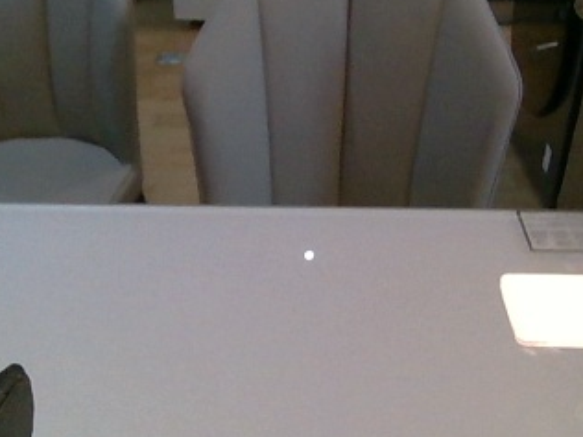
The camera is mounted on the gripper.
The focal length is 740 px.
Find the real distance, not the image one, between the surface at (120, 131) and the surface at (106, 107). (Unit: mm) About 56 mm
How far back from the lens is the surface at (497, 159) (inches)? About 41.0 in
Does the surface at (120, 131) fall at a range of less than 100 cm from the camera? No
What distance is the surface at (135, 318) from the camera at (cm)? About 65.9 cm
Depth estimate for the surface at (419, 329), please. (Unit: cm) About 64.4 cm
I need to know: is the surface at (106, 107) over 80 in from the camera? No
